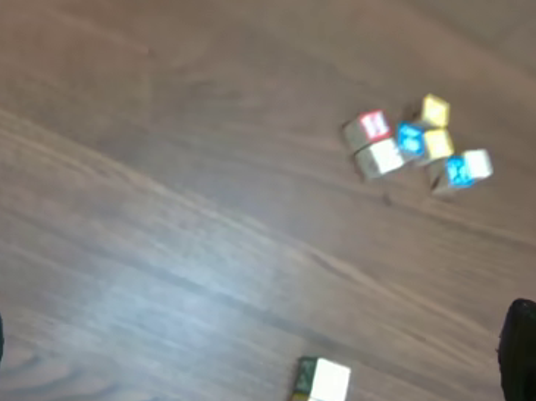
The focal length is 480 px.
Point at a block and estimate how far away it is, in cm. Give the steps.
Position in the image: (367, 128)
Edge pixels: (345, 139), (385, 121)
Span in the image = sqrt((385 - 345)^2 + (139 - 121)^2) = 44 px
Real span ≈ 4.5 cm
Depth = focal length * real span / span in the image = 480 * 4.5 / 44 = 49.1 cm
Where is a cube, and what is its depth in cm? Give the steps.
Position in the image: (322, 382)
Edge pixels: (298, 372), (347, 389)
Span in the image = sqrt((347 - 298)^2 + (389 - 372)^2) = 52 px
Real span ≈ 4.1 cm
Depth = focal length * real span / span in the image = 480 * 4.1 / 52 = 37.8 cm
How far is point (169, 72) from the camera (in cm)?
46.3
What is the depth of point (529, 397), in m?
0.085
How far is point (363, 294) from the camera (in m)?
0.455
